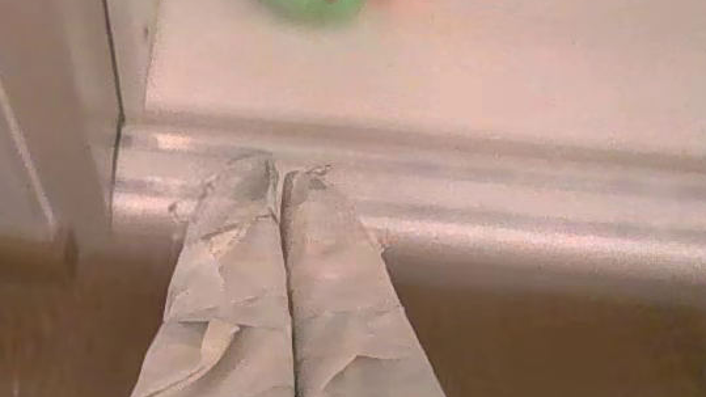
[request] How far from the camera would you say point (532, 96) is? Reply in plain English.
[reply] That's 30.0 in.
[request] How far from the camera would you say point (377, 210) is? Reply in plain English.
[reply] That's 27.2 in.
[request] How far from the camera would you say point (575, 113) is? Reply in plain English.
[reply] That's 30.0 in.
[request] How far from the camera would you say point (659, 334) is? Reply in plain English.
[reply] That's 30.3 in.
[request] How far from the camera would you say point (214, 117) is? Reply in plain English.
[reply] That's 27.7 in.
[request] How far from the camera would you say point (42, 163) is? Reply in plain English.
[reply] That's 22.0 in.
